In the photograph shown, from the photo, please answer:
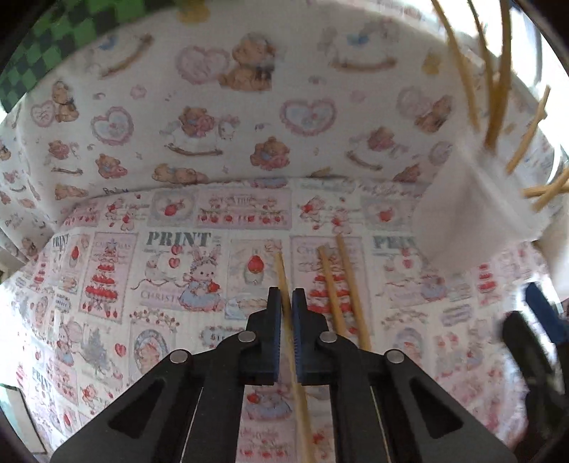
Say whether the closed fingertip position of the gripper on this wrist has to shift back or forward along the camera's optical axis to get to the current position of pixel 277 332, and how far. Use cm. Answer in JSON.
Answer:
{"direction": "back", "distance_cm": 4.5}

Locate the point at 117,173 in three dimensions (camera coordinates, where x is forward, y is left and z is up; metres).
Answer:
(0.136, 0.136, 0.053)

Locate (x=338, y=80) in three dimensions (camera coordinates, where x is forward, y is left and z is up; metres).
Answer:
(0.098, -0.032, 0.089)

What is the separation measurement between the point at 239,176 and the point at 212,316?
0.11 metres

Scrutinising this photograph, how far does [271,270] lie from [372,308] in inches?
2.87

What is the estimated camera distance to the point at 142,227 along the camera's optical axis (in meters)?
0.15

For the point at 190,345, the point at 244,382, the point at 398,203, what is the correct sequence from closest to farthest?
1. the point at 244,382
2. the point at 190,345
3. the point at 398,203

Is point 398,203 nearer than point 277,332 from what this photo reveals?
No

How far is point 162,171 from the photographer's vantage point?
0.15 metres

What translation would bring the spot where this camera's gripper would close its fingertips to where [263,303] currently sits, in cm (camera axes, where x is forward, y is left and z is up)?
(0.1, 1.2, -0.6)

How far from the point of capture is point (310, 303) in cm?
13.3

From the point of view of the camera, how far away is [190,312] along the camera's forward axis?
12.5 centimetres

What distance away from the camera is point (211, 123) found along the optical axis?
0.12 meters

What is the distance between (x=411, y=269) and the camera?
0.15 m

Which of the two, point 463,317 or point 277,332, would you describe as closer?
point 277,332

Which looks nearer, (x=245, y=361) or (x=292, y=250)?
(x=245, y=361)

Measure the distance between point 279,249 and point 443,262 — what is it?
13.1 centimetres

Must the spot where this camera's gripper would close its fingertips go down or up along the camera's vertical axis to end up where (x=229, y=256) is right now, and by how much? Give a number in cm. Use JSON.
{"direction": "up", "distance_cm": 2.2}

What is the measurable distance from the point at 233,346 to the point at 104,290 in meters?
0.13

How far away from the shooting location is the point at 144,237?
14.6 centimetres

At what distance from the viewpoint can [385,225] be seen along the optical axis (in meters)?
0.16

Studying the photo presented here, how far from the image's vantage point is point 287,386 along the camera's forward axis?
0.354 ft

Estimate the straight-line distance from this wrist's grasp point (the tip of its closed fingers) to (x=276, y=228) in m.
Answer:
0.05

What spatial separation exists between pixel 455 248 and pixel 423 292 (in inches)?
1.66

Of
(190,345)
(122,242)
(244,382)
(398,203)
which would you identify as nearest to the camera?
(244,382)

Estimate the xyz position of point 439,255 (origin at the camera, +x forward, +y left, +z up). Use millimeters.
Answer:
(138, -122, -14)

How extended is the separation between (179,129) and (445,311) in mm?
235
